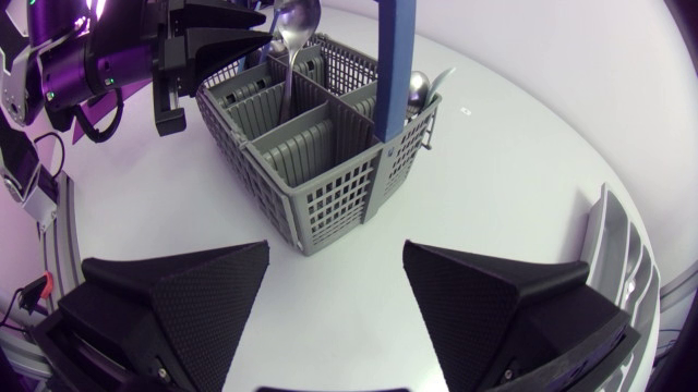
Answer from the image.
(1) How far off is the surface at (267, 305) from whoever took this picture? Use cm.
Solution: 19.6
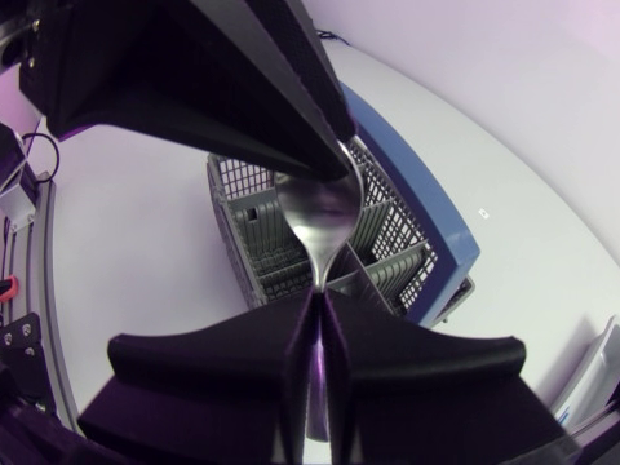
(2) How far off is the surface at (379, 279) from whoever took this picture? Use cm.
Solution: 23.3
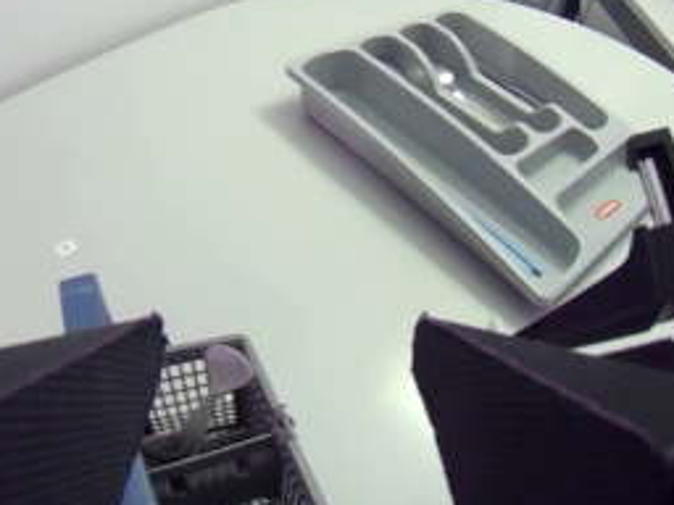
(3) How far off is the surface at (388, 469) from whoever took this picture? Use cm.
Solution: 39.6
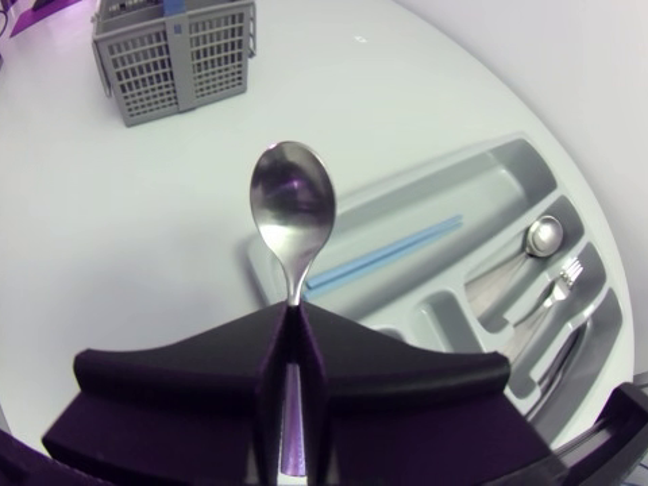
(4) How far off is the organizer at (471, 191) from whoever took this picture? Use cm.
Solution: 31.5
